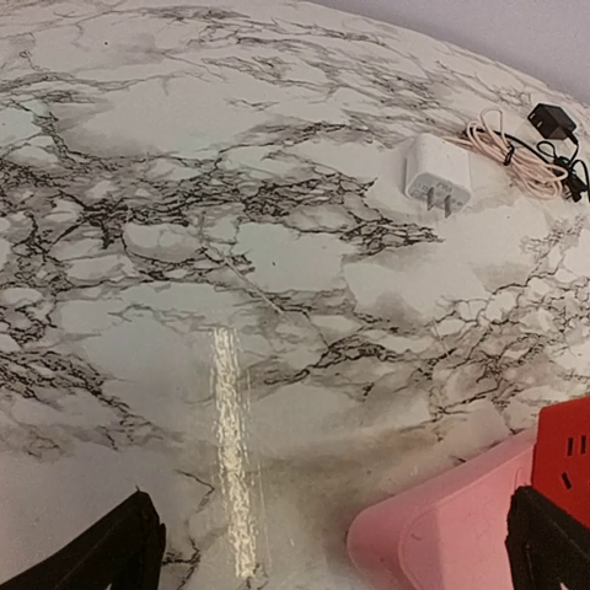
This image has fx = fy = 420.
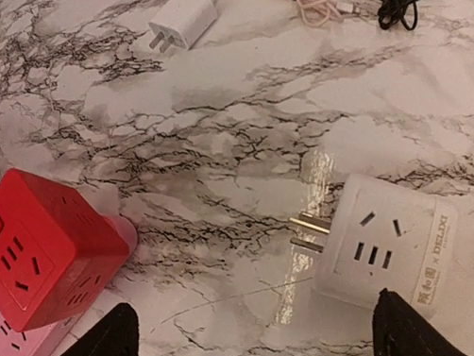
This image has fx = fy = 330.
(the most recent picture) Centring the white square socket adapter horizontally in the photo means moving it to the left.
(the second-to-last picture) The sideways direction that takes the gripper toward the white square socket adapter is right.
